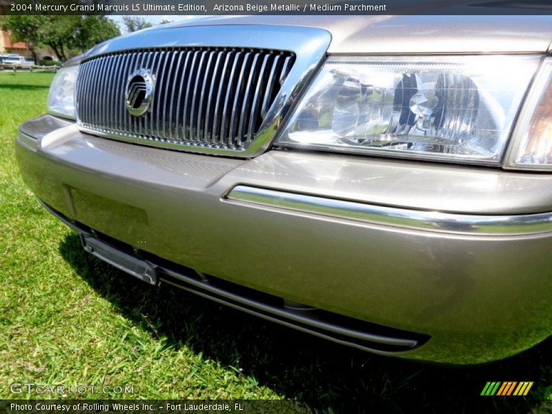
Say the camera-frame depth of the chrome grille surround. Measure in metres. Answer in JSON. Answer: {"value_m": 1.47}
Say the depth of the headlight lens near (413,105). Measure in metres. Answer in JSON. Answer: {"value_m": 1.27}
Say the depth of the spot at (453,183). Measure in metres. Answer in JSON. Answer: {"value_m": 1.18}
